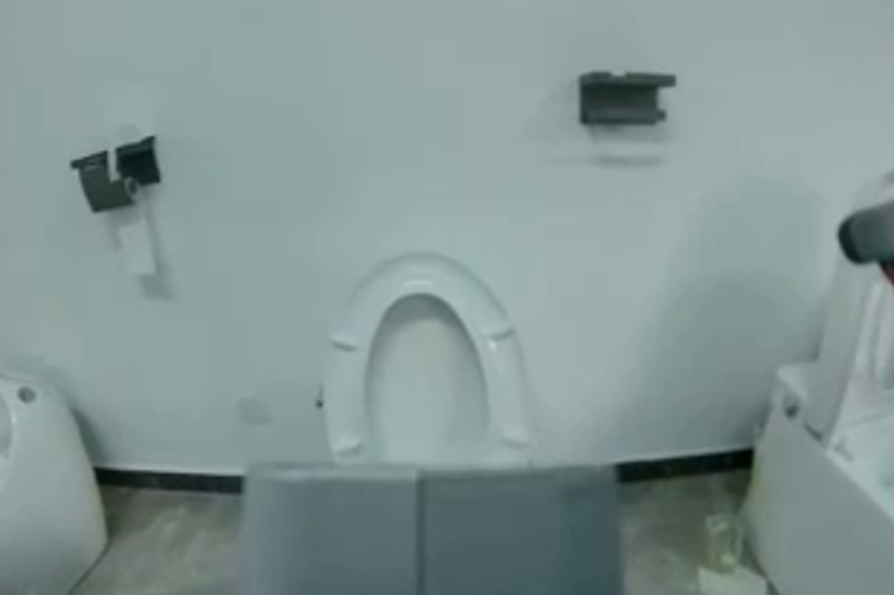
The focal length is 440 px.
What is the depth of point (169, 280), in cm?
101.1
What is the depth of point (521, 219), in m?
0.901
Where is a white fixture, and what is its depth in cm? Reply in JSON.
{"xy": [372, 399], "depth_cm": 73.2}
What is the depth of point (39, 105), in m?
0.800
